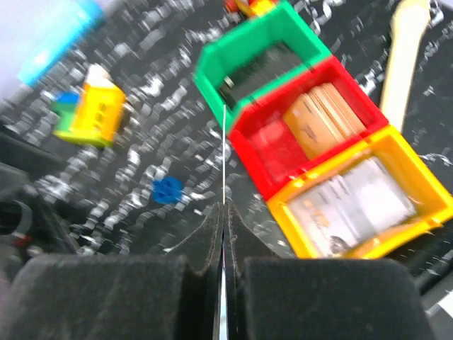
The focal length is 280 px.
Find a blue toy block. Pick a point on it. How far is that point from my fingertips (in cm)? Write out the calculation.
Where the fingertips would meet: at (224, 209), depth ≈ 14.9 cm
Blue toy block: at (167, 189), depth ≈ 41.8 cm
Ahead = object depth − fingertip depth = 41.8 − 14.9 = 26.9 cm
Right of the fingertips ≈ -8.8 cm
Down from the fingertips ≈ 0.5 cm
Straight-line distance = √(ahead² + right² + down²) = √(26.9² + (-8.8)² + 0.5²) = 28.3 cm
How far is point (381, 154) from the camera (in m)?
0.369
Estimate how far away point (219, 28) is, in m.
0.520
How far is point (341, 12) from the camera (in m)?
0.472
